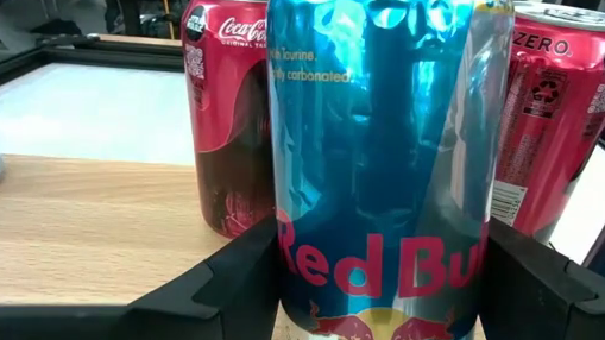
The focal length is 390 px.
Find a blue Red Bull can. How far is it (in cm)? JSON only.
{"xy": [385, 158], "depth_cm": 6.9}
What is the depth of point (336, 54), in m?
0.07
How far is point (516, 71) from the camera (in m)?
0.16
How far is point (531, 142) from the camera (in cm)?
16.5
